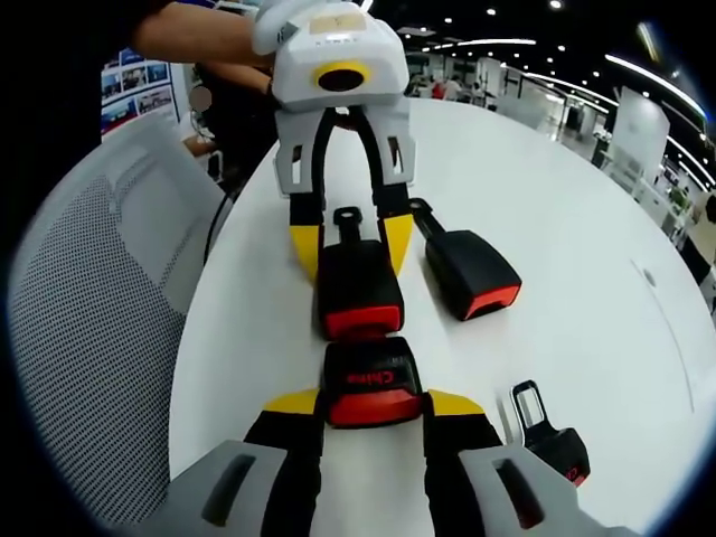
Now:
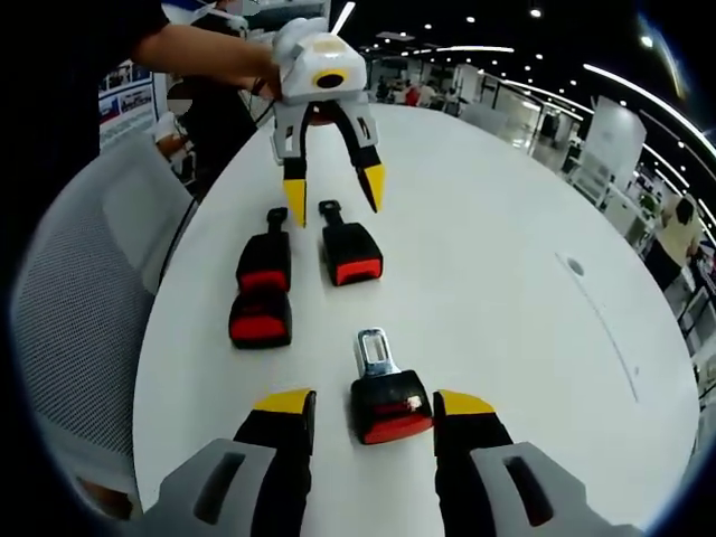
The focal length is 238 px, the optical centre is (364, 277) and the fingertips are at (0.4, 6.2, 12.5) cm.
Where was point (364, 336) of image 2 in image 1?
[517, 389]
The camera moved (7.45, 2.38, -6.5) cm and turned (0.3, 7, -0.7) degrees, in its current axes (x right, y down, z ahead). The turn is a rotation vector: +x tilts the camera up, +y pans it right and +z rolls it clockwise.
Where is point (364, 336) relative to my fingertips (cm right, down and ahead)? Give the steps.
Same point in image 1: (517, 389)
Lens distortion: too large to triangulate
Depth by eye ≈ 18.7 cm
Right of the camera = (x - centre x) * depth / focal length = (364 - 364) * 18.7 / 238 = 0.0 cm
Down from the camera = (y - centre y) * depth / focal length = (336 - 277) * 18.7 / 238 = 4.6 cm
From the fingertips = (right, down, depth) - fingertips = (0.0, 4.6, 18.7) - (0.4, 6.2, 12.5) = (-0.4, -1.6, 6.2) cm
Would the fingertips close on that exact spot? no
